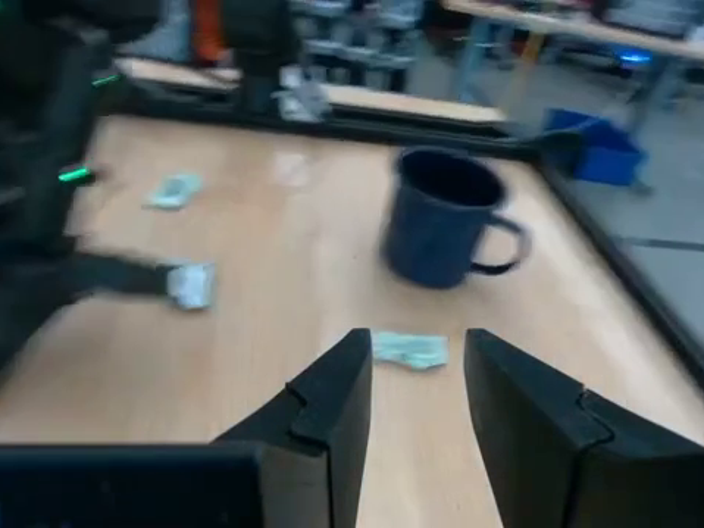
Prompt: Measured from the camera, what are the coordinates of the black mug along x right, y down, z forward? Please use cm.
Response: 6.1, -3.7, 36.1

Prompt: What translation, in cm, carries the fingertip point onto the loose sachet? Express it along the camera axes: x right, y down, z forward.
Response: 1.9, 4.2, 23.9

